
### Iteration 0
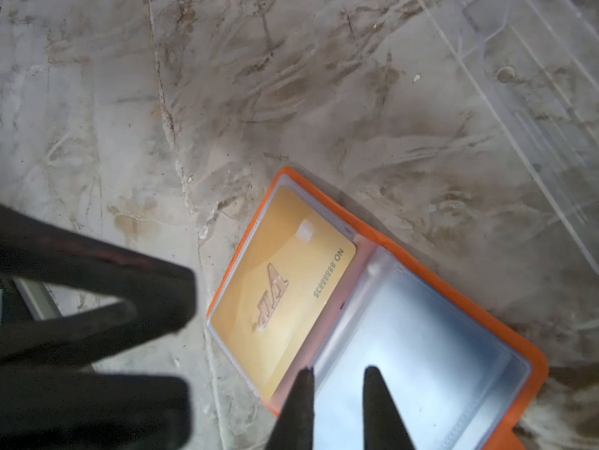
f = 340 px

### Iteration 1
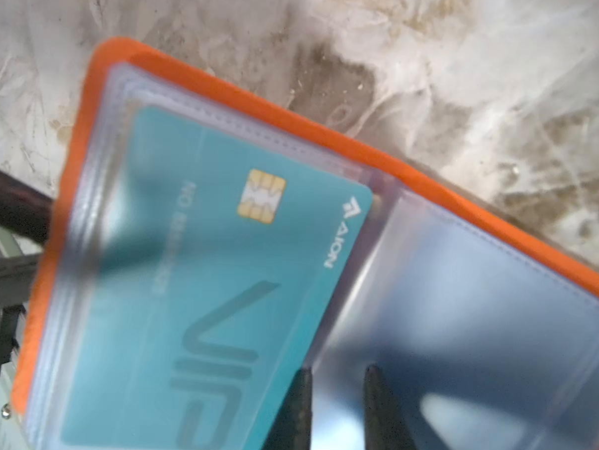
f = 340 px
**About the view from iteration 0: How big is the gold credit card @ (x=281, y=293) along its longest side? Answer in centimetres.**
8.5

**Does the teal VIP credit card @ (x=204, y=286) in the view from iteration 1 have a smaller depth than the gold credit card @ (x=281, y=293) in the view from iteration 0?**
yes

